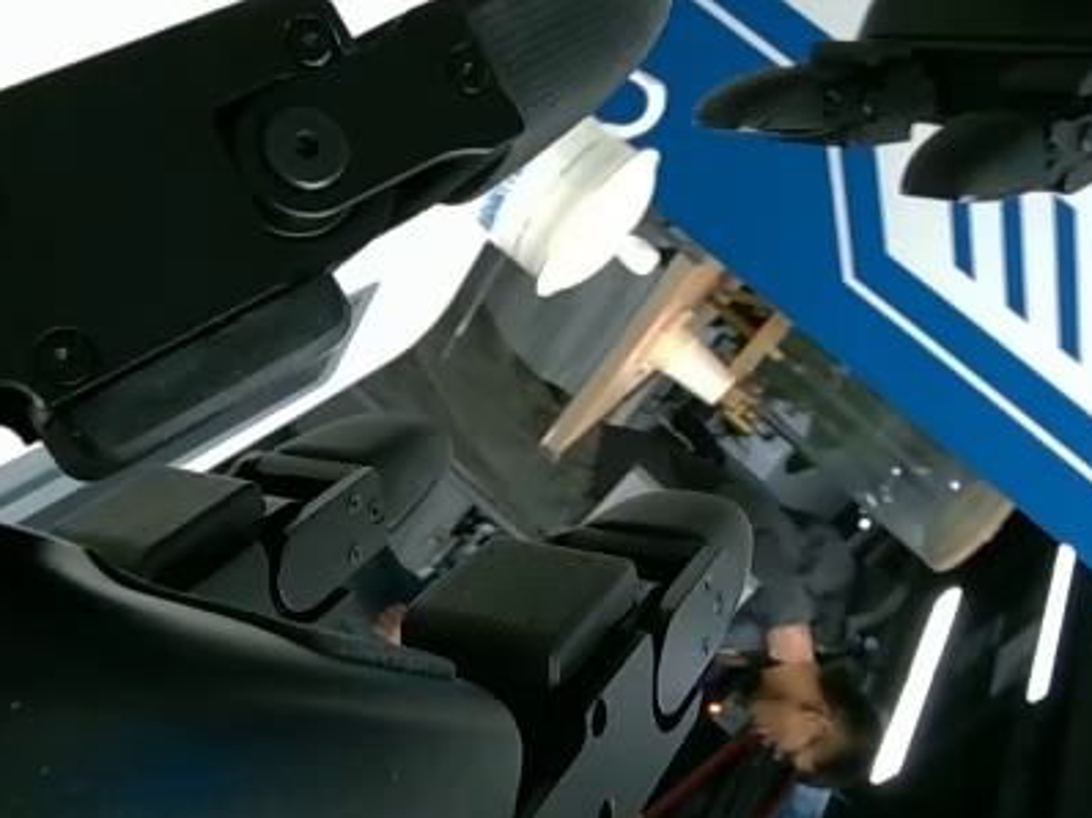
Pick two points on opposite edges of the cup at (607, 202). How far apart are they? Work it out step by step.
Real size: about 8.7 cm
Edge pixels: (523, 266), (656, 165)
Size in pixels = sqrt((656 - 523)^2 + (266 - 165)^2) = 167 px
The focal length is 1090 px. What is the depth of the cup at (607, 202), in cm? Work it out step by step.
Depth = focal length * real size / size in pixels = 1090 * 8.7 / 167 = 56.8 cm
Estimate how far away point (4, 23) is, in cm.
31.2
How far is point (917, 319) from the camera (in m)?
1.16
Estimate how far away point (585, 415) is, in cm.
140.5
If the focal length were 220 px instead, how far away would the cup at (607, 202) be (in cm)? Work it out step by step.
Depth = focal length * real size / size in pixels = 220 * 8.7 / 167 = 11.5 cm
